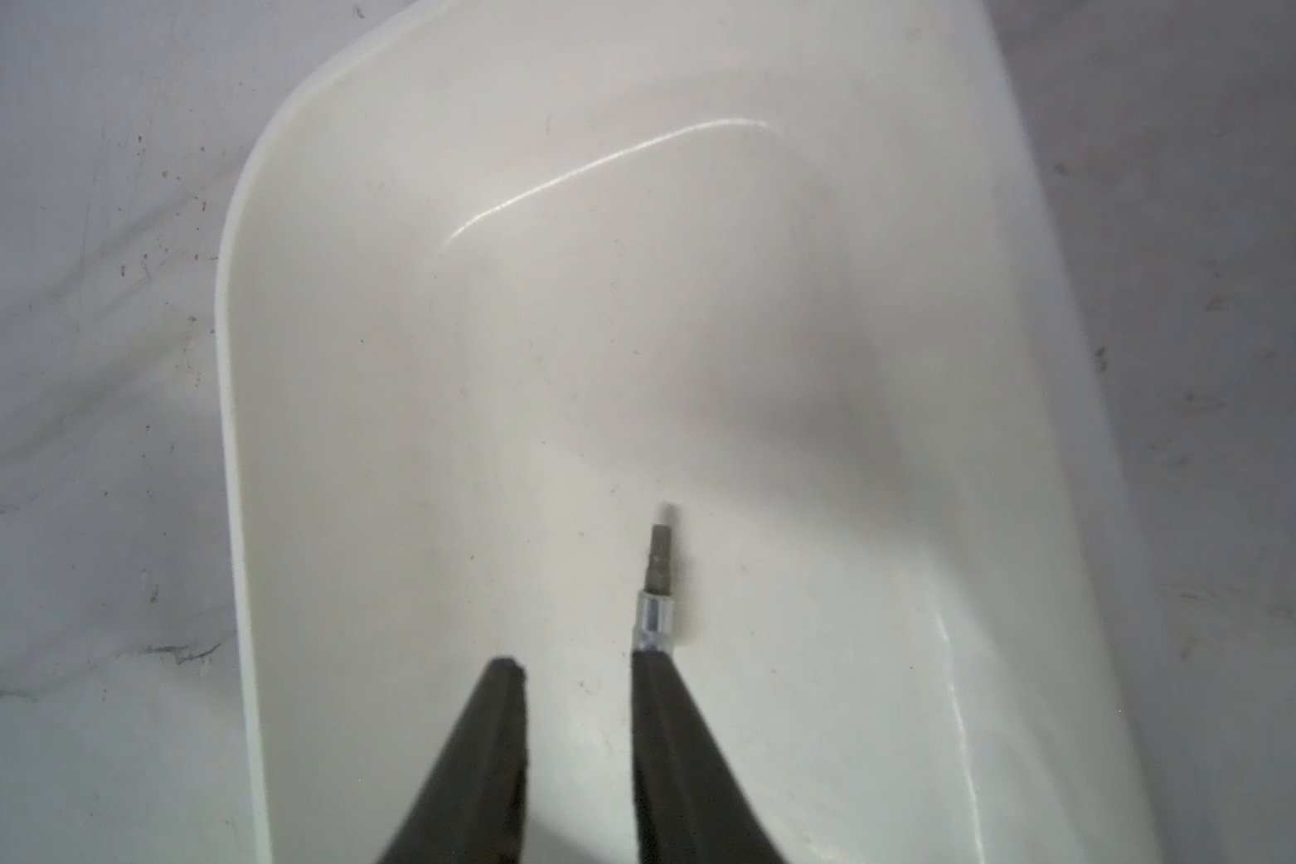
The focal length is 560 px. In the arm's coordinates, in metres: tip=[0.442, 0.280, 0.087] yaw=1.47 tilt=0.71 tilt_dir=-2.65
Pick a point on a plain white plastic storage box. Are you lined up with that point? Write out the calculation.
Plain white plastic storage box: at (642, 241)
Spot straight below the gripper: (675, 594)
Offset right in the image ~ -0.007 m
Offset up in the image ~ 0.090 m
Image right, in the arm's axes = (cos(yaw), sin(yaw)) = (cos(1.47), sin(1.47)) = (0.101, 0.995)
Image up, in the arm's axes = (-sin(yaw), cos(yaw)) = (-0.995, 0.101)
Move = offset right * image right + offset up * image up = -0.007 * (0.101, 0.995) + 0.090 * (-0.995, 0.101) = (-0.090, 0.002) m
New position = tip + move = (0.442, 0.280) + (-0.090, 0.002) = (0.352, 0.282) m
Length of the move = sqrt((-0.090)**2 + 0.002**2) = 0.090 m
Lined up (within 0.02 m)? 0.090 >= 0.02, so no
